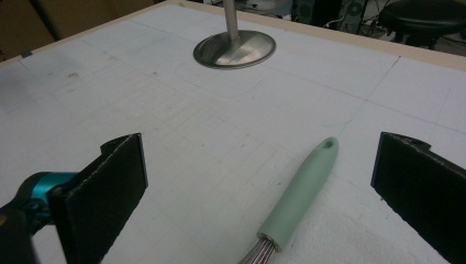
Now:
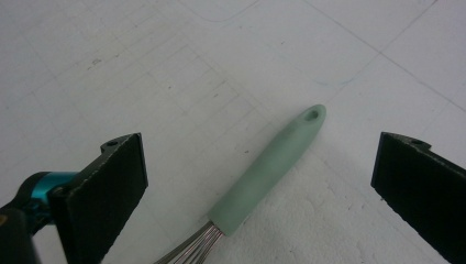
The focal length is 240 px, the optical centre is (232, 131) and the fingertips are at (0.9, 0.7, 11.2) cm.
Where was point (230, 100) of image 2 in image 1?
[255, 147]
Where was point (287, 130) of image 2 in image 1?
[311, 155]
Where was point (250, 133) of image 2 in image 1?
[278, 169]
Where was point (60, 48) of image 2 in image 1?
[110, 129]
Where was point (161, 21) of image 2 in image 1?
[189, 102]
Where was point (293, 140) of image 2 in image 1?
[318, 163]
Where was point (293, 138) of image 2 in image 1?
[318, 161]
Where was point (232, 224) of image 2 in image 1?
[281, 238]
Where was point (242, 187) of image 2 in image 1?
[284, 206]
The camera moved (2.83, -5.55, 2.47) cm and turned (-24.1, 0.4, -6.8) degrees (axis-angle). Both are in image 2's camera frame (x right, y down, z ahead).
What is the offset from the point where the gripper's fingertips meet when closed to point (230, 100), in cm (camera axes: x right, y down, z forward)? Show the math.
Same point in image 1: (255, 147)
Lens distortion: small
Without the rotation = (255, 147) rotated by (24.1, -0.4, 6.8) degrees = (259, 45)
Shift in y = 45 − 100 = -55 px
Pixels from centre = 45 − 131 = -86 px
Depth = (focal length × move down − pixels from centre × move ahead) / shift = (240 × (-5.55) − (-86) × 2.47) / (-55) = (-1332 − (-212.42)) / (-55) = -1119.58 / (-55) = 20.4 cm
Right of the camera = (x − centre x) × depth / focal length = (230 − 232) × 20.4 / 240 = -0.2 cm
Down from the camera = (y − centre y) × depth / focal length = (100 − 131) × 20.4 / 240 = -2.6 cm
From the fingertips = (right, down, depth) − fingertips = (-0.2, -2.6, 20.4) − (0.9, 0.7, 11.2) = (-1.1, -3.3, 9.2) cm
Between the fingers? no
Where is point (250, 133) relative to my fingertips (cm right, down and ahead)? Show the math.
Same point in image 1: (278, 169)
Lens distortion: small
Without the rotation = (278, 169) rotated by (24.1, -0.4, 6.8) degrees = (278, 72)
Shift in y = 72 − 133 = -61 px
Pixels from centre = 72 − 131 = -59 px
Depth = (focal length × move down − pixels from centre × move ahead) / shift = (240 × (-5.55) − (-59) × 2.47) / (-61) = (-1332 − (-145.73)) / (-61) = -1186.27 / (-61) = 19.4 cm
Right of the camera = (x − centre x) × depth / focal length = (250 − 232) × 19.4 / 240 = 1.5 cm
Down from the camera = (y − centre y) × depth / focal length = (133 − 131) × 19.4 / 240 = 0.2 cm
From the fingertips = (right, down, depth) − fingertips = (1.5, 0.2, 19.4) − (0.9, 0.7, 11.2) = (0.6, -0.5, 8.2) cm
Between the fingers? no
